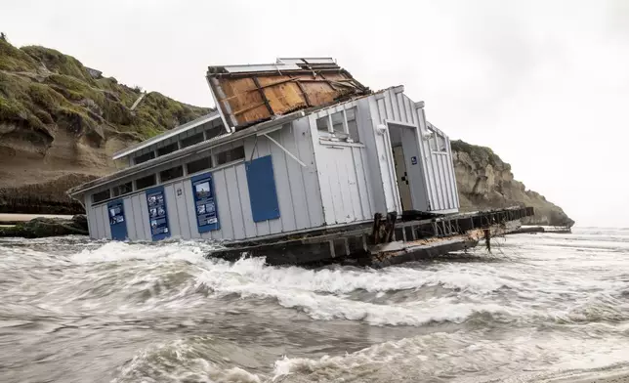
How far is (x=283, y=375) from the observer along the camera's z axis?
370 centimetres

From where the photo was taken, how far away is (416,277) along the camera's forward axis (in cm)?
855

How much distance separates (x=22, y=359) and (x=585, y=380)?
14.5 ft

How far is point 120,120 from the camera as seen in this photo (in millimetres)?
39906

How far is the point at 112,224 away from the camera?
62.3 feet

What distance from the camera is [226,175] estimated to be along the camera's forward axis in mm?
14320

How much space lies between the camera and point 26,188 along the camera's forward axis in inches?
1062

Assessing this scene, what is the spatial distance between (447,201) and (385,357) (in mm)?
14348

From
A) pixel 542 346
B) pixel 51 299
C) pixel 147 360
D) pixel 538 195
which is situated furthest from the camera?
pixel 538 195

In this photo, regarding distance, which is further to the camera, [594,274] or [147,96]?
[147,96]

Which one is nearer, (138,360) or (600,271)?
(138,360)

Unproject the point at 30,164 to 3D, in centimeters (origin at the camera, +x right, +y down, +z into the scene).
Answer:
(-1656, -157, 2767)

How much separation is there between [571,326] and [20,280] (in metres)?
8.42

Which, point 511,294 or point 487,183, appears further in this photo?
point 487,183

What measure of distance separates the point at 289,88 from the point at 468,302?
12513mm

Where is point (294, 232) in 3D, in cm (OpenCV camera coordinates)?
(-55, 112, 1312)

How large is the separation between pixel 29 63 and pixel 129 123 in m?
8.61

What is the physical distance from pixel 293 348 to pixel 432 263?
7843mm

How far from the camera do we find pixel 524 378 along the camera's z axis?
3.60 m

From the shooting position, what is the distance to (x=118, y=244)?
1570cm

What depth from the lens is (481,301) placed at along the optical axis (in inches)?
262

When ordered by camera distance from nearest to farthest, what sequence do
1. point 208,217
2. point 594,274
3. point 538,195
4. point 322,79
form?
point 594,274 → point 208,217 → point 322,79 → point 538,195

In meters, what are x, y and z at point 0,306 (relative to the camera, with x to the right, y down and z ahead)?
(-4.03, 1.47, 6.09)
